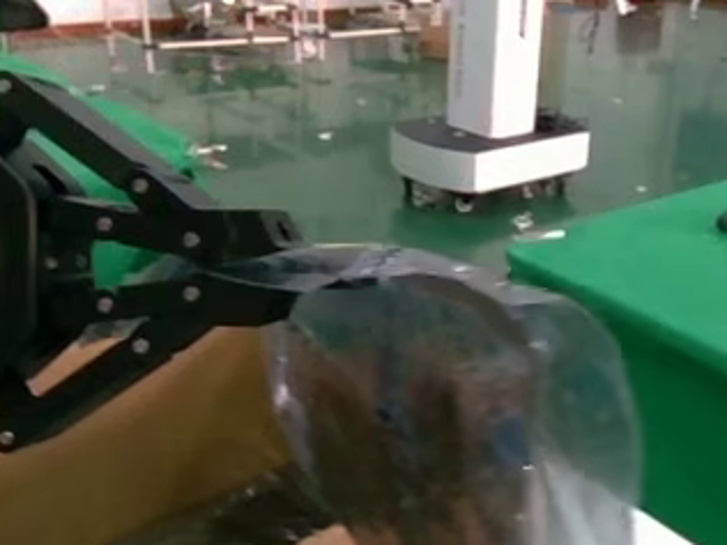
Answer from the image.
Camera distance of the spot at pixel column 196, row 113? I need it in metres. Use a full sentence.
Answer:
The range from the camera to the spot at pixel column 196, row 113 is 4.563 m.
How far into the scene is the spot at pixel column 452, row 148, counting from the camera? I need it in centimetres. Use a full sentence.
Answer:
In this image, the depth of the spot at pixel column 452, row 148 is roughly 314.2 cm.
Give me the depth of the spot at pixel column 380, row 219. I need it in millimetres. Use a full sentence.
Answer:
Seen from the camera, the spot at pixel column 380, row 219 lies at a depth of 3273 mm.
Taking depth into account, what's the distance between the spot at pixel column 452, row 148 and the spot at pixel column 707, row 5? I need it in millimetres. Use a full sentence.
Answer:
The vector from the spot at pixel column 452, row 148 to the spot at pixel column 707, row 5 has a length of 5212 mm.
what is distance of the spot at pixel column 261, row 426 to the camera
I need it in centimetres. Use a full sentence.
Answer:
From the lens, the spot at pixel column 261, row 426 is about 66.5 cm away.
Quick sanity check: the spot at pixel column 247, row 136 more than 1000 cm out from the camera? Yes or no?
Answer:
no
